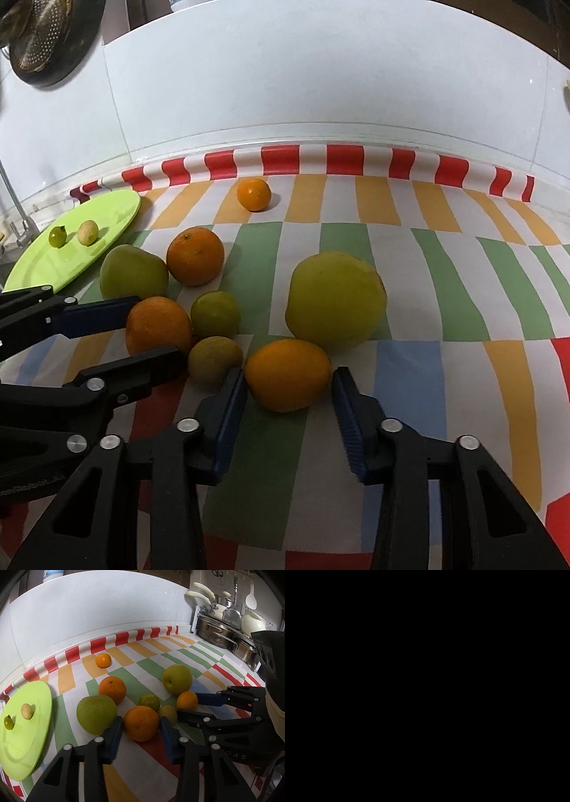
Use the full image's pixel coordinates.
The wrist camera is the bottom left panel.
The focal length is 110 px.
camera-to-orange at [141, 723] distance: 4.1 inches
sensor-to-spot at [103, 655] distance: 8.3 inches
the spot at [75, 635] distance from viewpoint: 8.8 inches
